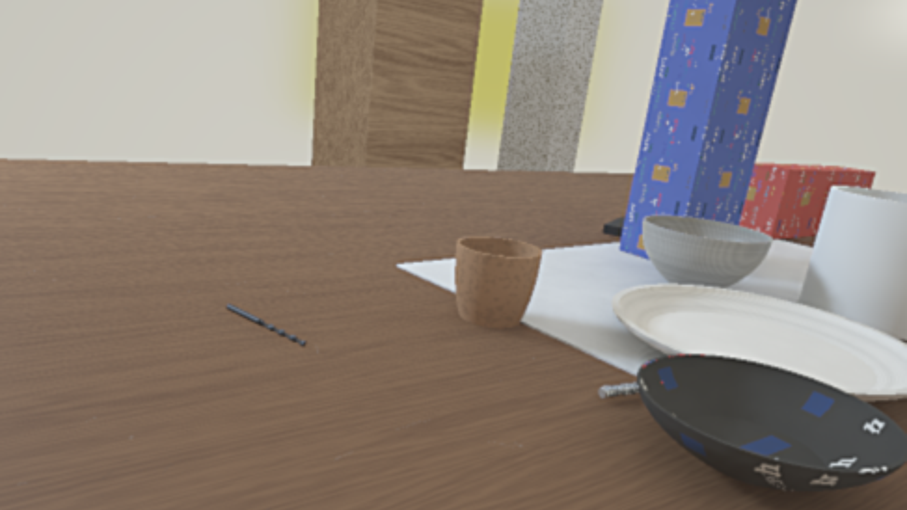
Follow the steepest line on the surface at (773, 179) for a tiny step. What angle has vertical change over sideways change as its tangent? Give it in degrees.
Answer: 90°
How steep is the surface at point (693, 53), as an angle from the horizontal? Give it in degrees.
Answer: 90°
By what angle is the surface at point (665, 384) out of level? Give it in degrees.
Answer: 46°
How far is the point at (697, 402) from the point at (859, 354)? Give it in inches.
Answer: 6 inches
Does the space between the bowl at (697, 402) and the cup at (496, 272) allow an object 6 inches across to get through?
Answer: no
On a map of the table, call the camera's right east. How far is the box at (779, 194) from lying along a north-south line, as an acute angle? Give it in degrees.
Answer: 51°
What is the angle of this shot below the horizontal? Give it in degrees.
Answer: 14°
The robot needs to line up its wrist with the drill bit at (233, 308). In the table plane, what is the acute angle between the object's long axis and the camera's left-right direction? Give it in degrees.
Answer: 39°
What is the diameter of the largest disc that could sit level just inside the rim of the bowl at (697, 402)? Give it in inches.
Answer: 3 inches
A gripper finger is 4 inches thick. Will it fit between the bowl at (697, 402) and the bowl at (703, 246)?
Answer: yes
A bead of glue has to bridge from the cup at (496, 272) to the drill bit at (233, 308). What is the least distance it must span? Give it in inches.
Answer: 4 inches
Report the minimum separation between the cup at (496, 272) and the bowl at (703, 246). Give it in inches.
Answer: 5 inches
